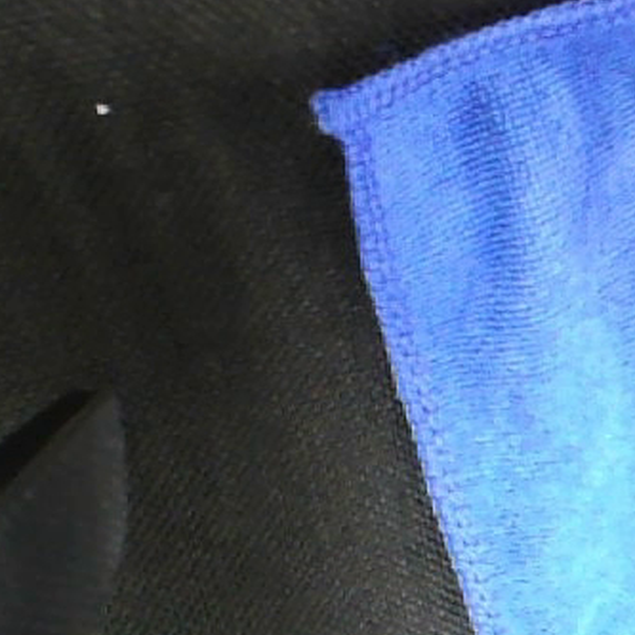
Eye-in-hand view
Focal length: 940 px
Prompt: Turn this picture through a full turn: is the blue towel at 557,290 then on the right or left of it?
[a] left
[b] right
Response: [b] right

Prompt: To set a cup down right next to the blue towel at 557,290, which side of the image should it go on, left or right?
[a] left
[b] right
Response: [b] right

